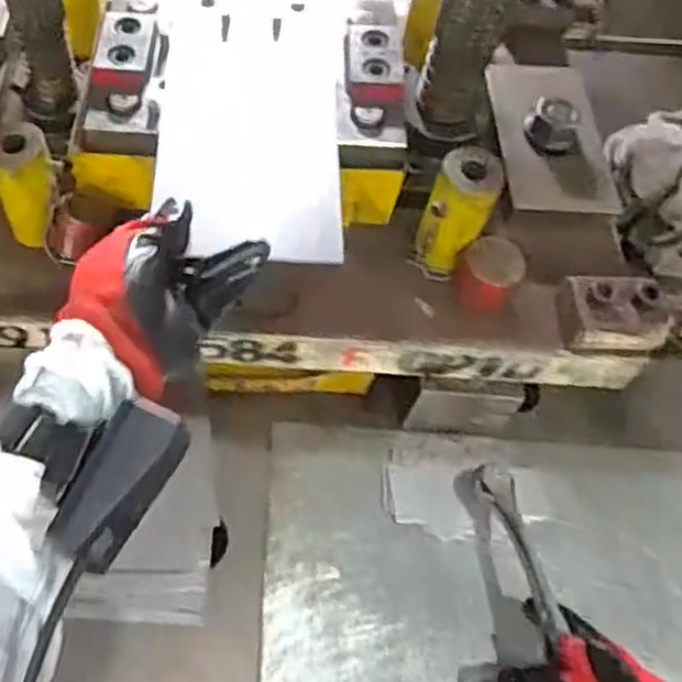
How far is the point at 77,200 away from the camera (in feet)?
1.718

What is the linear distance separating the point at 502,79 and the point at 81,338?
0.428 m

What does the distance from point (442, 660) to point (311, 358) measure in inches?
8.81

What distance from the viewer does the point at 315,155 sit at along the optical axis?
521mm

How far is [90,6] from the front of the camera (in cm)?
59.5

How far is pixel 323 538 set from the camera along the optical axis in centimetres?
62.9

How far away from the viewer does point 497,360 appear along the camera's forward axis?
22.98 inches

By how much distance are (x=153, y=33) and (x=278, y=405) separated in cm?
31.0

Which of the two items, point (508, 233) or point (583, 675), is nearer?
point (583, 675)

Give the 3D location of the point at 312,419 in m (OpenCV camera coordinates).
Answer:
(-0.026, 0.060, 0.659)

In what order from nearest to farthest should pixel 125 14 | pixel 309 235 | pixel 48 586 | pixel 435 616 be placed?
pixel 48 586, pixel 309 235, pixel 125 14, pixel 435 616

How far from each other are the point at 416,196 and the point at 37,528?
14.58 inches

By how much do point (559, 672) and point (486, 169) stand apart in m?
0.303

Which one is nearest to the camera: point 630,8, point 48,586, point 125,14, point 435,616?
point 48,586

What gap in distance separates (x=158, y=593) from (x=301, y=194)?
0.307 m

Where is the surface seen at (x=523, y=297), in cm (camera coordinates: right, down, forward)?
(13.2, -3.6, 61.2)

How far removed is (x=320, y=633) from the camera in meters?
0.603

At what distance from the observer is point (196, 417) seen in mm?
627

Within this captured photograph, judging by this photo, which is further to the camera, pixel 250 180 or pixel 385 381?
pixel 385 381

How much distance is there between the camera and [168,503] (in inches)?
23.93

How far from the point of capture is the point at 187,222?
0.469m

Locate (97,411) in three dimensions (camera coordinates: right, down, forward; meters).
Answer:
(-0.117, 0.033, 0.373)

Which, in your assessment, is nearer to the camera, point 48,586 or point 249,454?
point 48,586
